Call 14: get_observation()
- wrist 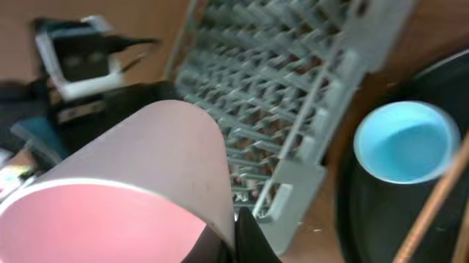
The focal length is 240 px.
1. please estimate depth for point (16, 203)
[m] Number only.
0.070
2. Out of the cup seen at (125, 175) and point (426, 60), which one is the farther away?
point (426, 60)
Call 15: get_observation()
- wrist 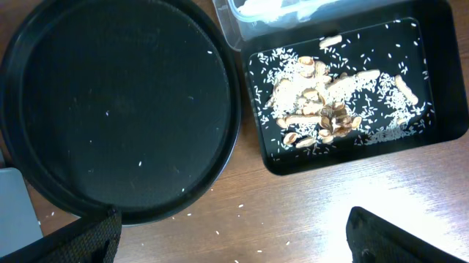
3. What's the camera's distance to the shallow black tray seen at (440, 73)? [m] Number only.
0.324
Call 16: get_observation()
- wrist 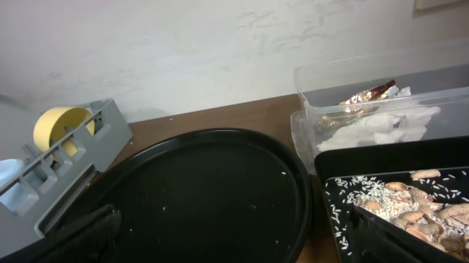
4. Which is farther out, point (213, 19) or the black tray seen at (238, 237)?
point (213, 19)
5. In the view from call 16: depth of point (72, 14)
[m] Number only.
0.545
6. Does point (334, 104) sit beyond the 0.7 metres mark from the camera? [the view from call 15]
Nope.
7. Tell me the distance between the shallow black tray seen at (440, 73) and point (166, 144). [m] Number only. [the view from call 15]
0.401
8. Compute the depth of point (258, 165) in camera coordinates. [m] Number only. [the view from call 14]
0.445
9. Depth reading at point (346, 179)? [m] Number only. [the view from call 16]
0.317
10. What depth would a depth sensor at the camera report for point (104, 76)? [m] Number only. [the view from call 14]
0.225
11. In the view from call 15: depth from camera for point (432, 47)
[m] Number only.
0.328
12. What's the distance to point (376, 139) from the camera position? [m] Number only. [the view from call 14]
0.250
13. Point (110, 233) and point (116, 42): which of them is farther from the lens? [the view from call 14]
point (116, 42)
